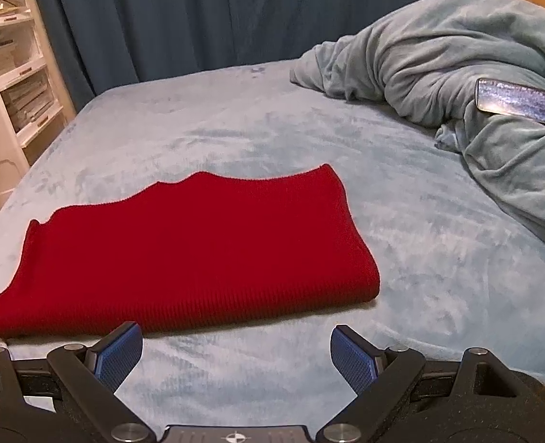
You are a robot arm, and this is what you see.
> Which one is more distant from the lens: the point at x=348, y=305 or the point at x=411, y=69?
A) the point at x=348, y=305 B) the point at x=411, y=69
B) the point at x=411, y=69
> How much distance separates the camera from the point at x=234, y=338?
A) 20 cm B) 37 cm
B) 37 cm
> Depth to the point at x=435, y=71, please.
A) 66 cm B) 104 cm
A) 66 cm
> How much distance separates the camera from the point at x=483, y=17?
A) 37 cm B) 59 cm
B) 59 cm
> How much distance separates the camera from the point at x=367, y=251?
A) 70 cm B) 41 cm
B) 41 cm
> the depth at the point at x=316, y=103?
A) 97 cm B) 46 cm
A) 97 cm
